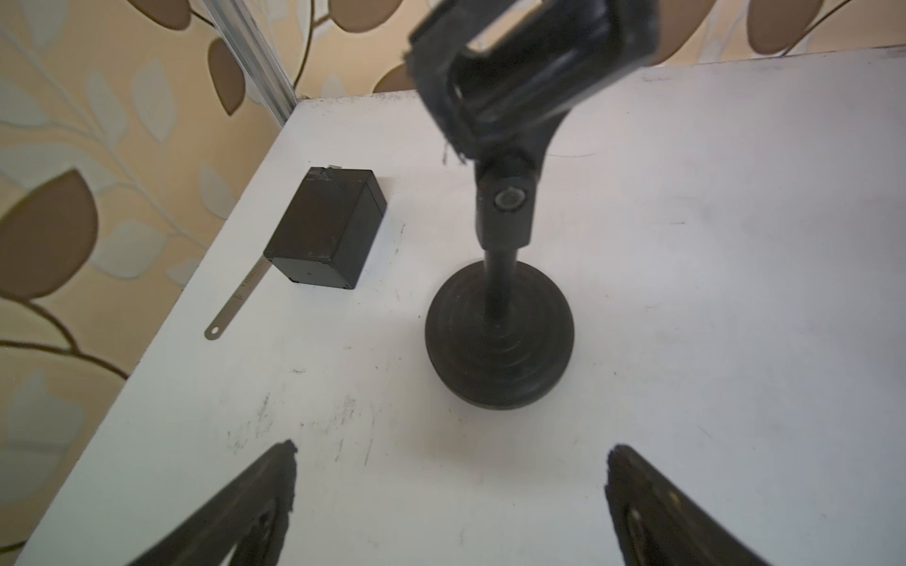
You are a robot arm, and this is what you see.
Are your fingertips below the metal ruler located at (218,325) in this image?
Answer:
Yes.
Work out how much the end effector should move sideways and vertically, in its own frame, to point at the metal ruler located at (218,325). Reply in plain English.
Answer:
It's 218 mm to the left and 79 mm down in the gripper's frame.
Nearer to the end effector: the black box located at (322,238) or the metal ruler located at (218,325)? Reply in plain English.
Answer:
the black box
